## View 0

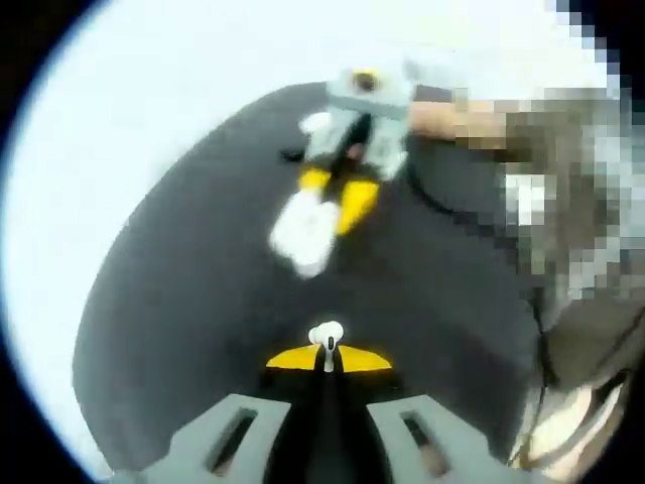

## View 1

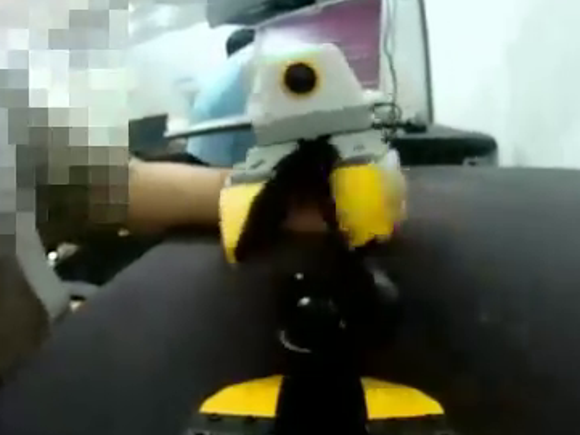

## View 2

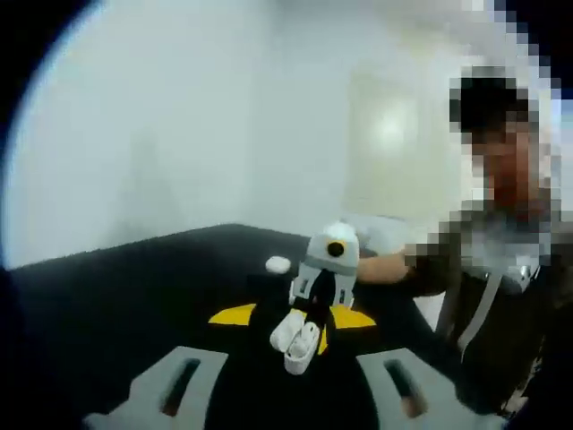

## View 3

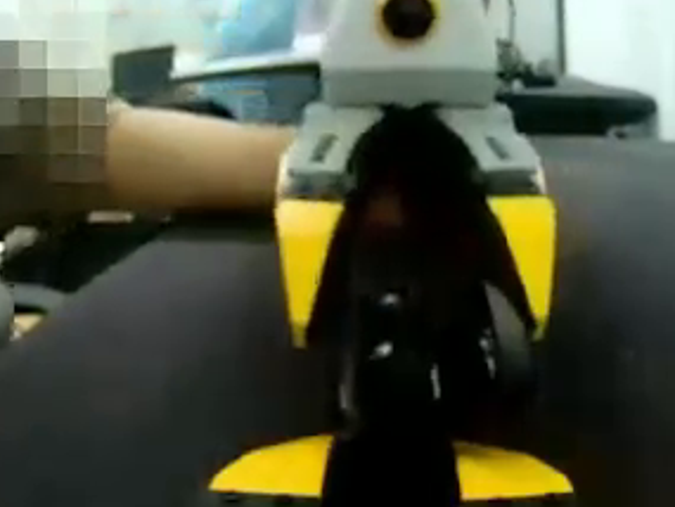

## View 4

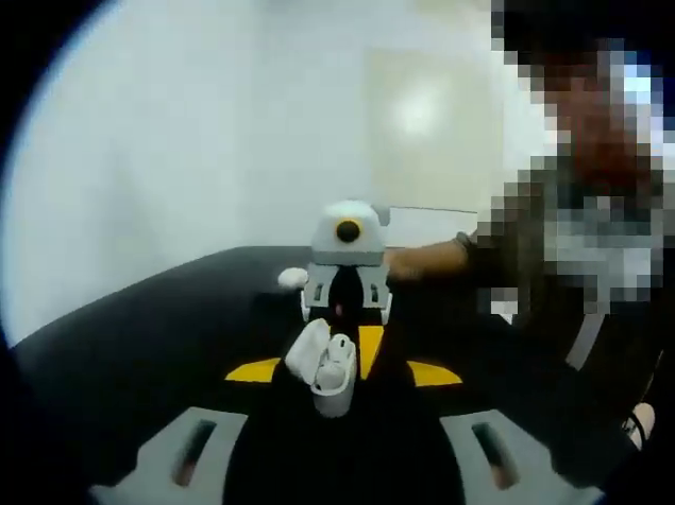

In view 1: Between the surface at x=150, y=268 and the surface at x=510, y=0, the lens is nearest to the surface at x=150, y=268.
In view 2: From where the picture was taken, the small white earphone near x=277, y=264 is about 39 centimeters away.
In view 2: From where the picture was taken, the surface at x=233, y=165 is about 81 centimeters away.
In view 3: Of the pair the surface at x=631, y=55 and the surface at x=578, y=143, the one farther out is the surface at x=631, y=55.
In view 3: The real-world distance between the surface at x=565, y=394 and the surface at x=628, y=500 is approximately 5 centimeters.
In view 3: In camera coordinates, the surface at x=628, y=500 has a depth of 10 centimeters.
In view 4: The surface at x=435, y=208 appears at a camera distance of 76 centimeters.
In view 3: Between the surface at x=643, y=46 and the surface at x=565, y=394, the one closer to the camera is the surface at x=565, y=394.
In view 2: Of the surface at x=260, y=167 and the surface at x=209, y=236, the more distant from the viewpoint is the surface at x=260, y=167.
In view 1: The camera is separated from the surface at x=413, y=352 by 13 centimeters.
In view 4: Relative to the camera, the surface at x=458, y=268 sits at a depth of 34 centimeters.
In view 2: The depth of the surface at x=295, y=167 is 84 centimeters.
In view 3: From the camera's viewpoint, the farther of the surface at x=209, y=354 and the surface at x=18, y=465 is the surface at x=209, y=354.
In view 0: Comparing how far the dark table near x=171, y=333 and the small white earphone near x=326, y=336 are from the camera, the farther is the dark table.
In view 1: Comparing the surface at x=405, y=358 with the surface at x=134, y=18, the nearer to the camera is the surface at x=405, y=358.
